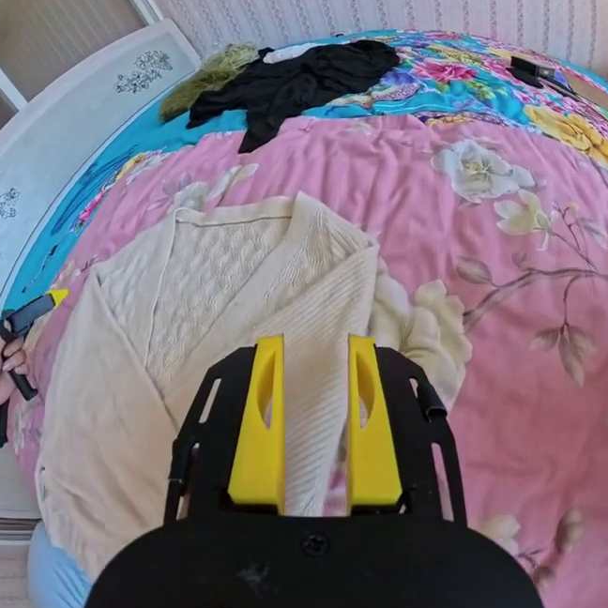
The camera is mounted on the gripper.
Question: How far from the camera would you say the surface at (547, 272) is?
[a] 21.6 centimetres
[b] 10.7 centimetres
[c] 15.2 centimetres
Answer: a

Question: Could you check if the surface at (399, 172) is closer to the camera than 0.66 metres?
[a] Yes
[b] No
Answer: a

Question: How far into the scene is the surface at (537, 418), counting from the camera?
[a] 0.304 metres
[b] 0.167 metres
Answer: b

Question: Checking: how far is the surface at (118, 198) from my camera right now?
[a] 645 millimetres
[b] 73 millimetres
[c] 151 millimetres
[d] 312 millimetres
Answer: a

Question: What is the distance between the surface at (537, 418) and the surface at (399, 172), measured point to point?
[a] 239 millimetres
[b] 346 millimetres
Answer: b

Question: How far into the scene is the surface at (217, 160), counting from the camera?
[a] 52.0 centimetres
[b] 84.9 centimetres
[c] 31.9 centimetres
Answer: a

